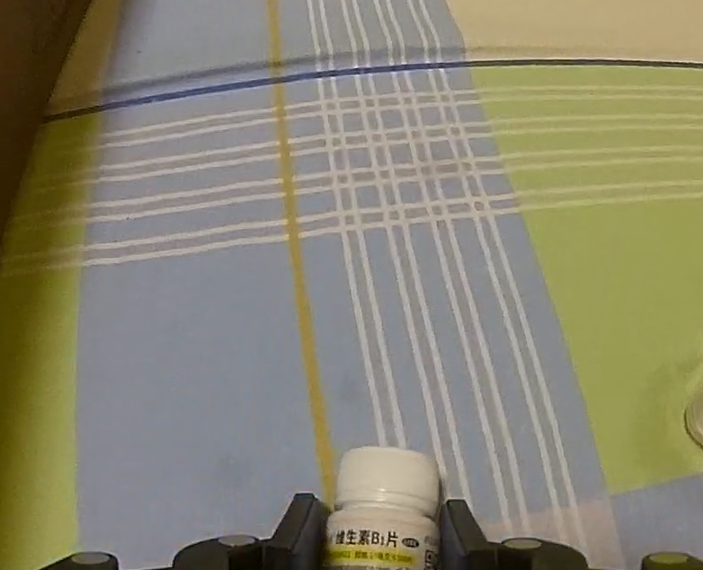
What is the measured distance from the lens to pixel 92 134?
9.34 inches

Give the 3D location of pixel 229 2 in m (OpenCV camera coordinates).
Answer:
(-0.055, -0.127, 0.277)

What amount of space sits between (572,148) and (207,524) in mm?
179

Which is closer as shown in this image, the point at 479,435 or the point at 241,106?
the point at 479,435

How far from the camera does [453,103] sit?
9.68 inches

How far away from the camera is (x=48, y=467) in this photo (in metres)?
0.172

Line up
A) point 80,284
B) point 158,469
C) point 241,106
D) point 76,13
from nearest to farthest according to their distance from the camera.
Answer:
point 158,469 < point 80,284 < point 241,106 < point 76,13

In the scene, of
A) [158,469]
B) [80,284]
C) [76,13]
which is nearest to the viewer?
[158,469]

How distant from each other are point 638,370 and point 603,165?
0.270ft

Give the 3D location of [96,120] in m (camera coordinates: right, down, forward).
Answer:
(-0.098, -0.065, 0.241)

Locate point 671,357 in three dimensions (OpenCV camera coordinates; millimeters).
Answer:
(100, 21, 192)

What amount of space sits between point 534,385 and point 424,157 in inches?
3.54

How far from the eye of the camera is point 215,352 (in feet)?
0.629

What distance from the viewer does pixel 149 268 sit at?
0.207m

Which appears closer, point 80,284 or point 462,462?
point 462,462

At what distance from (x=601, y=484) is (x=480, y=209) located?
9.8 centimetres

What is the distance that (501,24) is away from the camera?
0.895ft

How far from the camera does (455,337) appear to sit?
0.195 m

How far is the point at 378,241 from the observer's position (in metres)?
0.213

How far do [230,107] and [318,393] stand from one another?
0.390 ft

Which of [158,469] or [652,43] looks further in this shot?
[652,43]

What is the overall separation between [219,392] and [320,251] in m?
0.055

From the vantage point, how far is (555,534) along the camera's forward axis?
0.164 m
